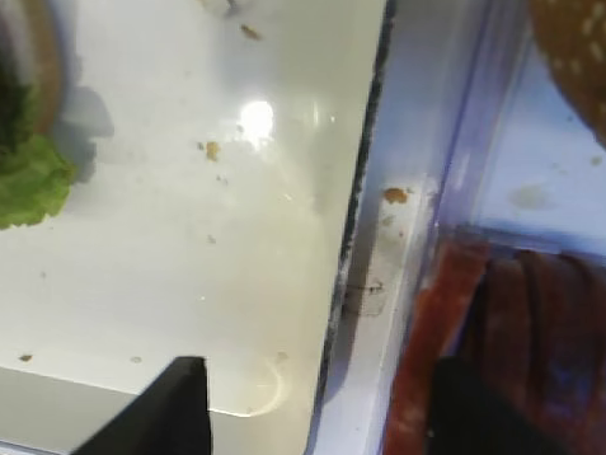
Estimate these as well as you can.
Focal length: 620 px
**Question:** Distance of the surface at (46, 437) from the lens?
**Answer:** 20.7 centimeters.

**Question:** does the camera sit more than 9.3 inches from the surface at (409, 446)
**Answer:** Nope.

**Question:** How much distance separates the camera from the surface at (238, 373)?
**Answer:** 20.9 centimeters.

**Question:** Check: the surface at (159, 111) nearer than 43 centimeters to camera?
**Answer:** Yep.

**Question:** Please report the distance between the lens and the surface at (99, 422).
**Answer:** 21.3 centimeters.

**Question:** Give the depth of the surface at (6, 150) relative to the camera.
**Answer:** 16.1 centimeters.

